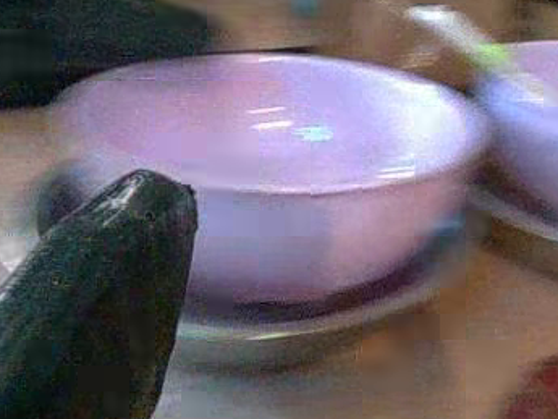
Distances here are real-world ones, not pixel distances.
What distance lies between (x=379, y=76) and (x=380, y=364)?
0.113m

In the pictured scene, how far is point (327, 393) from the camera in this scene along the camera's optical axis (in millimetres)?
195

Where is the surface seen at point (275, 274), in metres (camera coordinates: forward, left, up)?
(0.185, 0.001, -0.018)

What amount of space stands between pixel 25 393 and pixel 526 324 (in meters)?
0.197

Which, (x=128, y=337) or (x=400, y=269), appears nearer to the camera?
(x=128, y=337)

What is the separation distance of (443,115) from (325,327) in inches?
3.91

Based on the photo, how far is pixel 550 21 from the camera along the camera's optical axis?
0.418 metres

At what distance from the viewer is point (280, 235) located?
6.88 inches

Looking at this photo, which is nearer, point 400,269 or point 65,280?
point 65,280

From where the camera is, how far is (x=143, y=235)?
0.262 ft

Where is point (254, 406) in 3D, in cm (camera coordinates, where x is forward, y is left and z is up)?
(19.0, 0.6, -5.5)

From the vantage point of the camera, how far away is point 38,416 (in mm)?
61

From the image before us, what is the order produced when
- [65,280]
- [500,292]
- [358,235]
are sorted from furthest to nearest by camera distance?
[500,292]
[358,235]
[65,280]

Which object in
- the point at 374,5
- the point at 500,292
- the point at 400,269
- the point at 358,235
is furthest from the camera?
the point at 374,5

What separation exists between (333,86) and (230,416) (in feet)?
0.438

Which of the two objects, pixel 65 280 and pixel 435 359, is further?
pixel 435 359

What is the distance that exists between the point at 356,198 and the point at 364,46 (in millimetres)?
253

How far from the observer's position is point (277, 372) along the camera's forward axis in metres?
0.200

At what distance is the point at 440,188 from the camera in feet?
0.615

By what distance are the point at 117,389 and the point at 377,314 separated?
0.119 m

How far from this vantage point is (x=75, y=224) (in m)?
0.078

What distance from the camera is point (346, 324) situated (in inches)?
7.02

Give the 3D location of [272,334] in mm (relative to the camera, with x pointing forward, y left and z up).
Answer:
(174, 1, -32)
